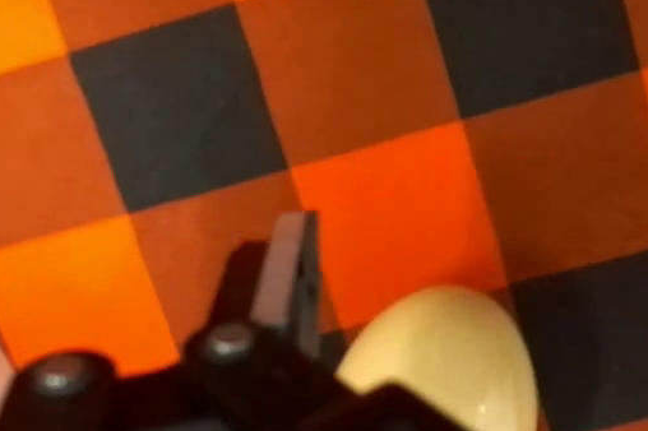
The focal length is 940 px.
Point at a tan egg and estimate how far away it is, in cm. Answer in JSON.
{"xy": [441, 344], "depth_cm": 18.5}
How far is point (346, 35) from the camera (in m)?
0.207
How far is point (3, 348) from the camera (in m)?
0.231
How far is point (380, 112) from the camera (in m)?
0.211
